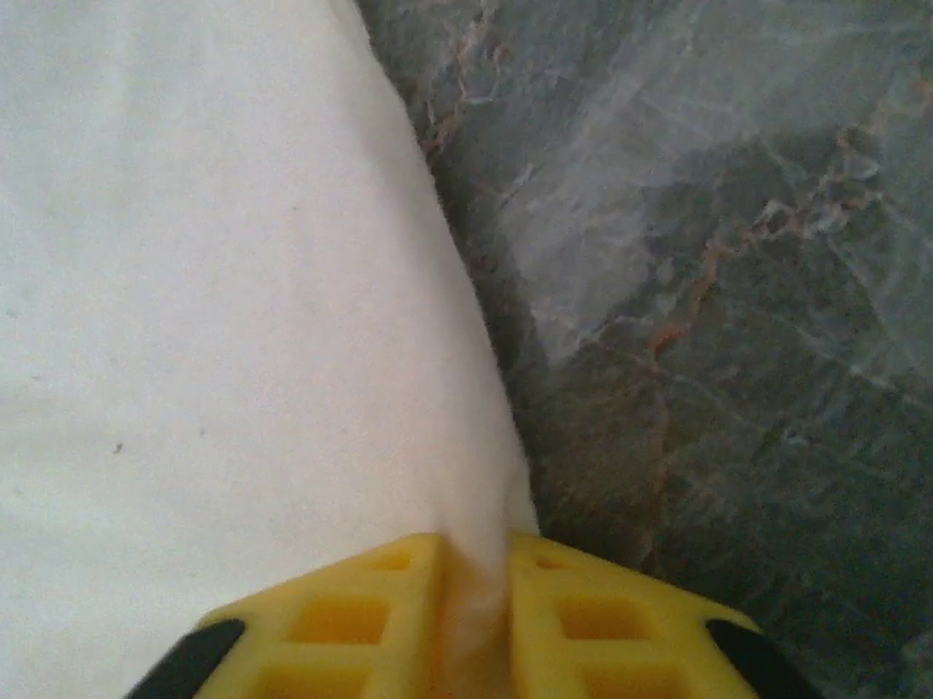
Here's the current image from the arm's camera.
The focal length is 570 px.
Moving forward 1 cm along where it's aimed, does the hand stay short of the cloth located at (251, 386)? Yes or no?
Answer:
Yes
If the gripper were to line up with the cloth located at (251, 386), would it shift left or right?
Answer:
Left
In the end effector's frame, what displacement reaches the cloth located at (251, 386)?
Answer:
4.1 cm to the left / 2.0 cm up / 2.1 cm forward
